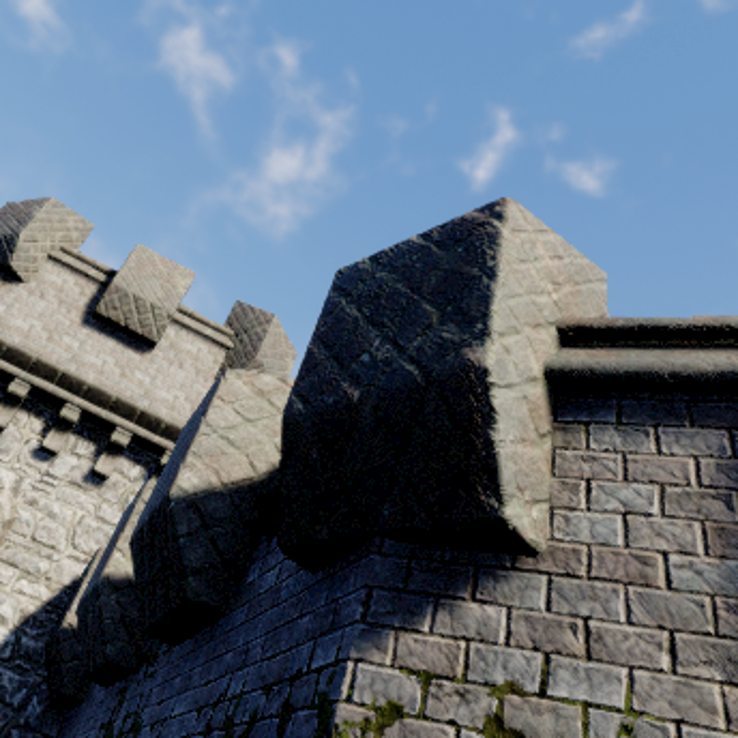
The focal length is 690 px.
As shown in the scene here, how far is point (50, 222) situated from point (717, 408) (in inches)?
520

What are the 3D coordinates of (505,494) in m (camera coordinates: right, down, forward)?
(0.55, 0.49, 2.97)

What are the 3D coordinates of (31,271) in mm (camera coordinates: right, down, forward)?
(-6609, -1935, 12902)

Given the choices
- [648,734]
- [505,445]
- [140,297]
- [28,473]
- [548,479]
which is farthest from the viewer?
[140,297]

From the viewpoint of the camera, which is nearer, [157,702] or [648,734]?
[648,734]

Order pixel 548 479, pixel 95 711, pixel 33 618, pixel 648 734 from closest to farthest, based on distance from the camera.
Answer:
pixel 648 734 < pixel 548 479 < pixel 95 711 < pixel 33 618

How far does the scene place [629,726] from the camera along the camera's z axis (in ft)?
8.65

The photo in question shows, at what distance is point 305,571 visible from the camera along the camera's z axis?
400cm

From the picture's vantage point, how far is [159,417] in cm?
1295

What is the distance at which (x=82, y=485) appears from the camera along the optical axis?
12.3 m

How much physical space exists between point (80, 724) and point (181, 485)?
547 centimetres

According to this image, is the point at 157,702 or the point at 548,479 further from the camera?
the point at 157,702

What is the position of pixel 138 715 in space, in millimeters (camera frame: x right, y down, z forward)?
(-1975, 2876, 6202)

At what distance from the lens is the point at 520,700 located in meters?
2.77

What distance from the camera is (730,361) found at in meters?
3.30

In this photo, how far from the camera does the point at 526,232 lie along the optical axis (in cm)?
386

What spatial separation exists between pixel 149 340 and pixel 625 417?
11423 mm

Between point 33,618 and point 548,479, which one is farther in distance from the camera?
point 33,618

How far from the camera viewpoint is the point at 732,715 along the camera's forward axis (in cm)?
258

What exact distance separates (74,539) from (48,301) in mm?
4441

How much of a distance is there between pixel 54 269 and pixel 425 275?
11575mm

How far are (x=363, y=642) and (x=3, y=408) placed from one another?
11.1 m

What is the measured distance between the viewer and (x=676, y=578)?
2891 millimetres
